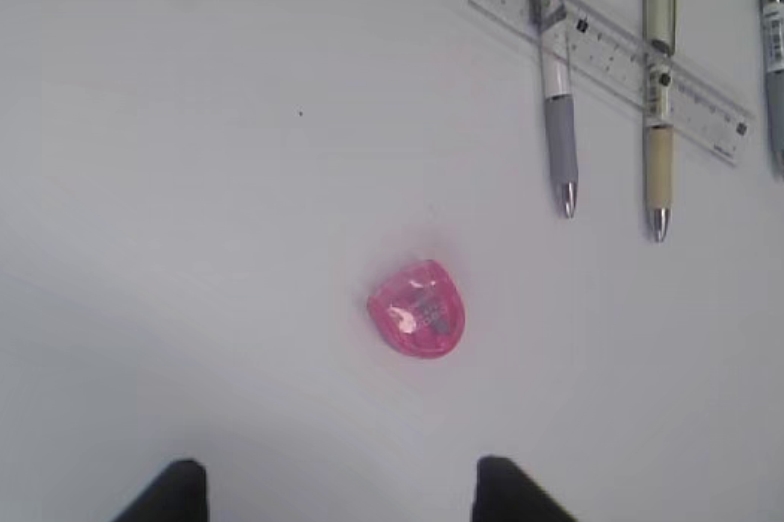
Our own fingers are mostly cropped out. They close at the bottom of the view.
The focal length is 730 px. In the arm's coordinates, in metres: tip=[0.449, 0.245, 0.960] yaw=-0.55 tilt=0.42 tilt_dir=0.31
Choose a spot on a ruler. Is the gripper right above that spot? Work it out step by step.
Ruler: pixel (604, 48)
Spot straight below the gripper: (207, 368)
Offset right in the image ≈ 0.186 m
Offset up in the image ≈ 0.147 m
Image right, in the arm's axes = (cos(yaw), sin(yaw)) = (cos(-0.55), sin(-0.55)) = (0.853, -0.523)
Image up, in the arm's axes = (-sin(yaw), cos(yaw)) = (0.523, 0.853)
Move = offset right × image right + offset up × image up = 0.186 × (0.853, -0.523) + 0.147 × (0.523, 0.853) = (0.236, 0.028) m
Goal = tip + move = (0.449, 0.245) + (0.236, 0.028) = (0.685, 0.273) m
Distance to move = √(0.236² + 0.028²) = 0.238 m
Lined up (within 0.02 m)? 0.238 ≥ 0.02, so no
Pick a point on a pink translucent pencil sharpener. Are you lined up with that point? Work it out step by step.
Pink translucent pencil sharpener: pixel (415, 309)
Spot straight below the gripper: (207, 368)
Offset right in the image ≈ 0.088 m
Offset up in the image ≈ 0.026 m
Image right, in the arm's axes = (cos(yaw), sin(yaw)) = (cos(-0.55), sin(-0.55)) = (0.853, -0.523)
Image up, in the arm's axes = (-sin(yaw), cos(yaw)) = (0.523, 0.853)
Move = offset right × image right + offset up × image up = 0.088 × (0.853, -0.523) + 0.026 × (0.523, 0.853) = (0.089, -0.024) m
Goal = tip + move = (0.449, 0.245) + (0.089, -0.024) = (0.538, 0.221) m
Distance to move = √(0.089² + (-0.024)²) = 0.092 m
Lined up (within 0.02 m)? 0.092 ≥ 0.02, so no
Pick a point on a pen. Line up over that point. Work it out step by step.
Pen: pixel (780, 75)
Spot straight below the gripper: (207, 368)
Offset right in the image ≈ 0.286 m
Offset up in the image ≈ 0.141 m
Image right, in the arm's axes = (cos(yaw), sin(yaw)) = (cos(-0.55), sin(-0.55)) = (0.853, -0.523)
Image up, in the arm's axes = (-sin(yaw), cos(yaw)) = (0.523, 0.853)
Move = offset right × image right + offset up × image up = 0.286 × (0.853, -0.523) + 0.141 × (0.523, 0.853) = (0.318, -0.029) m
Goal = tip + move = (0.449, 0.245) + (0.318, -0.029) = (0.767, 0.216) m
Distance to move = √(0.318² + (-0.029)²) = 0.319 m
Lined up to begin with (within 0.02 m)? 0.319 ≥ 0.02, so no
